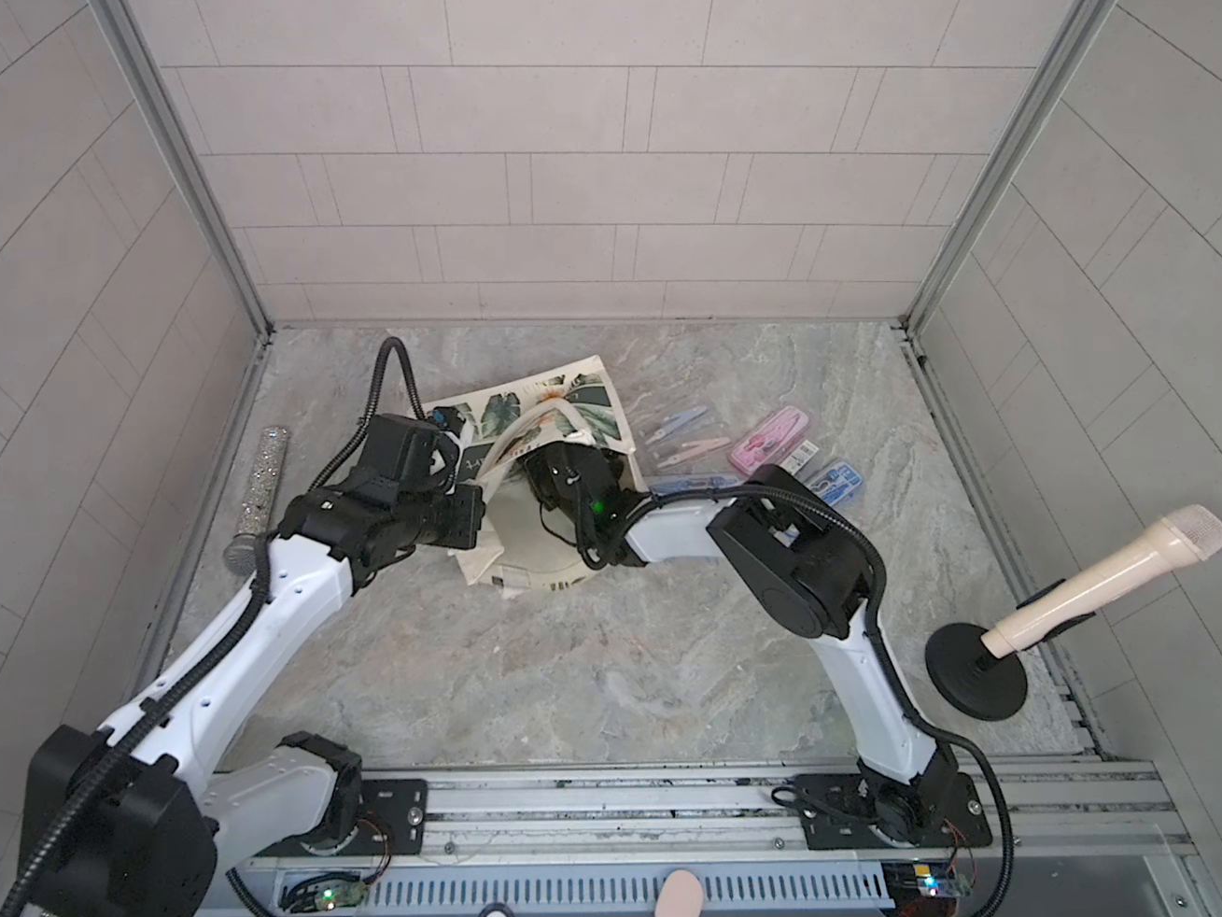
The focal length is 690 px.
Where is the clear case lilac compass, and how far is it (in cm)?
(668, 424), 106.5 cm
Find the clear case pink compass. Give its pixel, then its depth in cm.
(688, 450), 103.4 cm
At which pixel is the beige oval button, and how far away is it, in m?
(681, 898), 0.675 m
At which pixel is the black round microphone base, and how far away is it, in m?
(963, 672), 0.810 m
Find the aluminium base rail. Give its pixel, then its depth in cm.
(585, 842), 72.3 cm
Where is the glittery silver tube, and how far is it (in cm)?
(267, 468), 97.2 cm
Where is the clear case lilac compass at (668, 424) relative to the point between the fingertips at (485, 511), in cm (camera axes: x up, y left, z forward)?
8.5, -25.5, 25.7
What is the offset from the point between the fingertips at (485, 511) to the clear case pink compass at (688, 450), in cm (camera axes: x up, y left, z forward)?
4.8, -28.0, 22.6
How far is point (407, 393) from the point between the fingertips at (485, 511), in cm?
18.4
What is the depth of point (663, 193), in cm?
105.5
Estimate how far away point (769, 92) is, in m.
0.932
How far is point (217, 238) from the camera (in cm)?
107.1
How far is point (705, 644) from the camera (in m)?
0.860
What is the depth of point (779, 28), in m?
0.871
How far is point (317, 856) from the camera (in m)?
0.698
